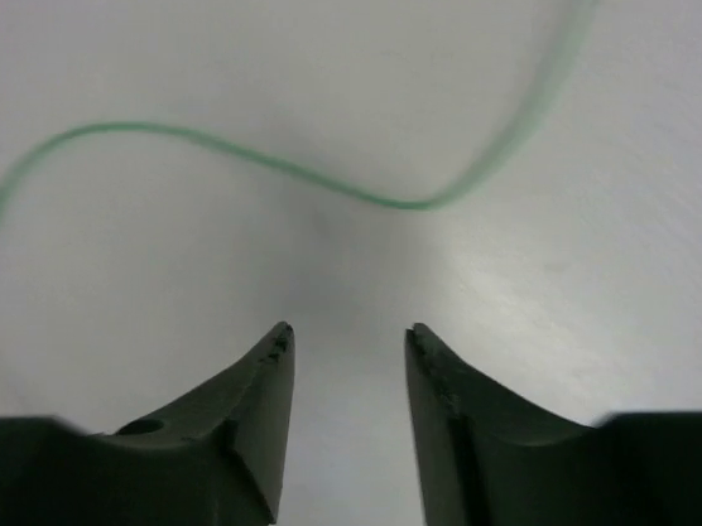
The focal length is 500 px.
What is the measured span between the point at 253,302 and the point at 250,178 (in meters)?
0.066

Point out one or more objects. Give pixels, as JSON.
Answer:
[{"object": "trailing pale green cable", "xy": [261, 160]}]

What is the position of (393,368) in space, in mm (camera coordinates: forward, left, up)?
(259, -22, -55)

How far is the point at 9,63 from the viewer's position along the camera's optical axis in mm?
279

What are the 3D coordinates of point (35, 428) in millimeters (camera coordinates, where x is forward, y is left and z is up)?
(33, 21, -11)

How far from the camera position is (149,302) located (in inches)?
10.75

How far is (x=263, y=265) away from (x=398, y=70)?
4.90 inches

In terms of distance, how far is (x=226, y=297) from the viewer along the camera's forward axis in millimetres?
268

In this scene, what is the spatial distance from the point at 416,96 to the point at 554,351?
148 mm

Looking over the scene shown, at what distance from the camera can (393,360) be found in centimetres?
25.9

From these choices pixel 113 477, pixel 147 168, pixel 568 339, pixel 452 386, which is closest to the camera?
pixel 113 477

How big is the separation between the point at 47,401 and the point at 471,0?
1.044 feet

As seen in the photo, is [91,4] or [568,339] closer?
[568,339]

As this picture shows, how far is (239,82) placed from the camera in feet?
0.867

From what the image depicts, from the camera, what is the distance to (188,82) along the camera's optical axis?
0.268 meters

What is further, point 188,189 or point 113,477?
point 188,189

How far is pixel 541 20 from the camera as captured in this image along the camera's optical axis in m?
0.245

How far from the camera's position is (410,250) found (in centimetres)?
25.6
